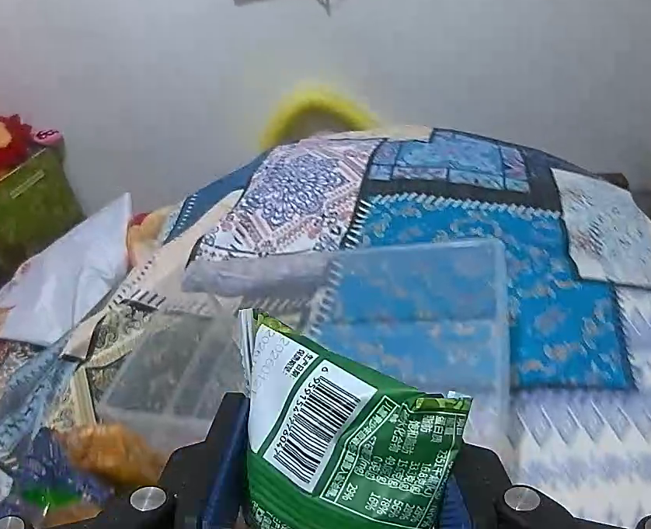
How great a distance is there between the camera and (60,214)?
1573 millimetres

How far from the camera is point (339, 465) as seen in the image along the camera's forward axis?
86 mm

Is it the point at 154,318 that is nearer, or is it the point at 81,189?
the point at 154,318

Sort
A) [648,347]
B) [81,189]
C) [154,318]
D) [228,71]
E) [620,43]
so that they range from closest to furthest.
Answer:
[648,347], [154,318], [620,43], [228,71], [81,189]

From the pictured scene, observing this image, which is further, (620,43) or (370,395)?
(620,43)

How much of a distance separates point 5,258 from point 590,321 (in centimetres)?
142.5

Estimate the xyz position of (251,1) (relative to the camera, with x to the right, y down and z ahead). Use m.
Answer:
(-0.211, -0.755, 1.218)

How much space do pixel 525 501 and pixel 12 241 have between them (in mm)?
1664

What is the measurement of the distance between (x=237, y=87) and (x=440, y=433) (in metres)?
1.440

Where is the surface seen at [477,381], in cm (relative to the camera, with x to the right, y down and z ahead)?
(10.4, 7.9, 31.2)

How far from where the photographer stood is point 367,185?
1.797 feet

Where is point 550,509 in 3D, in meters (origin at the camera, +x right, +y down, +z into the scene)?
(0.039, 0.042, 0.068)

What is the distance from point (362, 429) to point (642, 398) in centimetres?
27.1

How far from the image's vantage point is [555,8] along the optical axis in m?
1.062

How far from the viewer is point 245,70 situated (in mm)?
1342

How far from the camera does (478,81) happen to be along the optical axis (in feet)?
4.053

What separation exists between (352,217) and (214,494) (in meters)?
0.456

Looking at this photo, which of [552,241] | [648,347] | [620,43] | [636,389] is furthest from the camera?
[620,43]

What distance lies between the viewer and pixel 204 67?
53.25 inches

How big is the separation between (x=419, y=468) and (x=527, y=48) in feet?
4.428

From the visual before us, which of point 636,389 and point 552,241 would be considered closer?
point 636,389

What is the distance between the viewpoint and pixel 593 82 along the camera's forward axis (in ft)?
3.768

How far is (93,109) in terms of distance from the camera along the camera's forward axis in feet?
4.872
